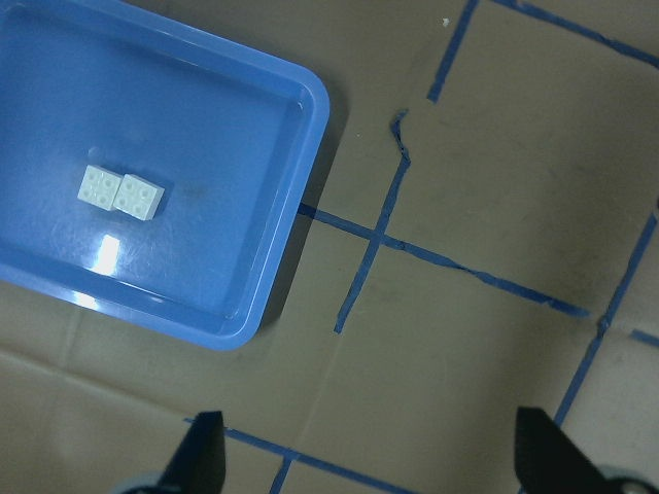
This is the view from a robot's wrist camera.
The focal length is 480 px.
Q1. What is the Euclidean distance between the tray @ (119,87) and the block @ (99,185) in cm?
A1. 9.2

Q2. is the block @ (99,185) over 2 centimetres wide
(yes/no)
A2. yes

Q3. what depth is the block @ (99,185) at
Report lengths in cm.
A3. 43.2

